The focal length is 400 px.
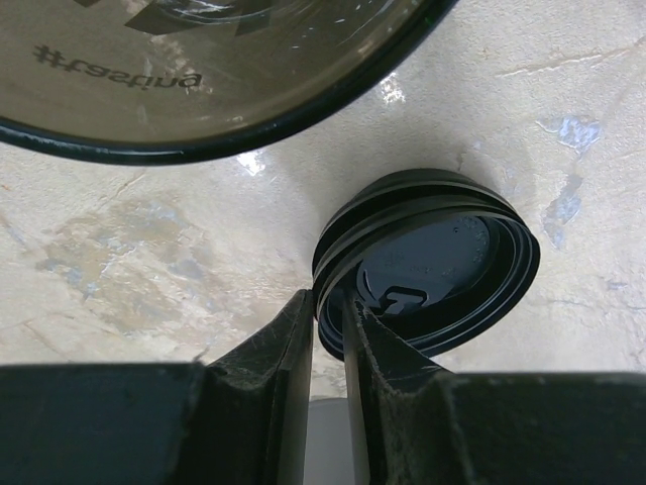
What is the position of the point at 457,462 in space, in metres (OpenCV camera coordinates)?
(0.009, 0.016, 0.029)

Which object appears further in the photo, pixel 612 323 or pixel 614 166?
pixel 612 323

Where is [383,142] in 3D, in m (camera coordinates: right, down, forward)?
(0.020, -0.041, 0.154)

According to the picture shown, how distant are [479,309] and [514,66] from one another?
0.10 metres

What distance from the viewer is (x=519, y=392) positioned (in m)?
0.03

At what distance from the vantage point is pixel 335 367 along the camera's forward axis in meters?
0.25

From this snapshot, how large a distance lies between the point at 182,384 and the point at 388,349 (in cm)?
6.2

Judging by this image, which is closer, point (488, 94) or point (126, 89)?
point (126, 89)

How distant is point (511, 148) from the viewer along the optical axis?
0.16 m

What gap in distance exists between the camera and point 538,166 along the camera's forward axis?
165 mm

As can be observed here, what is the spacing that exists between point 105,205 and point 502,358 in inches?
9.51

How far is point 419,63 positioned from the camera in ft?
0.44

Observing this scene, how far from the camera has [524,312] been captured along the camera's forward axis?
0.746 ft

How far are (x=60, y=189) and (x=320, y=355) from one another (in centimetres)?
15.9

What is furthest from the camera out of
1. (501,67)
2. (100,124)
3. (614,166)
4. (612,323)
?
(612,323)

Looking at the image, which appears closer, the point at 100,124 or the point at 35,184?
the point at 100,124

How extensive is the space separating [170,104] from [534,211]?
17.0 centimetres

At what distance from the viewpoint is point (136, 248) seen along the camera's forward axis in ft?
0.59

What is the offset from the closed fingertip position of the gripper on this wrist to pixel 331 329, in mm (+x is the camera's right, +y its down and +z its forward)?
(2, 17, 20)

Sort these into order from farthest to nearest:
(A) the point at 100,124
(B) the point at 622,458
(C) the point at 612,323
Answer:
(C) the point at 612,323
(A) the point at 100,124
(B) the point at 622,458

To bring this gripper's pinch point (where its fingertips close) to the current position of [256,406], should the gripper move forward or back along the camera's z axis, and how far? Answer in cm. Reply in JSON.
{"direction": "back", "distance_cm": 10.3}

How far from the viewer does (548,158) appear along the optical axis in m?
0.16

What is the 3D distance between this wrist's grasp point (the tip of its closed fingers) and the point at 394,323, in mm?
52

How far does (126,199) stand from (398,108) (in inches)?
4.50

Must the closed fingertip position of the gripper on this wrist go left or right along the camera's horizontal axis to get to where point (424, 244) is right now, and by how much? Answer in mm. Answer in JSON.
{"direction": "right", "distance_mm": 41}

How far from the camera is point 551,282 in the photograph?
212 millimetres

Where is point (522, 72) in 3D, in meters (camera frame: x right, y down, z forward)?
(0.068, -0.063, 0.140)
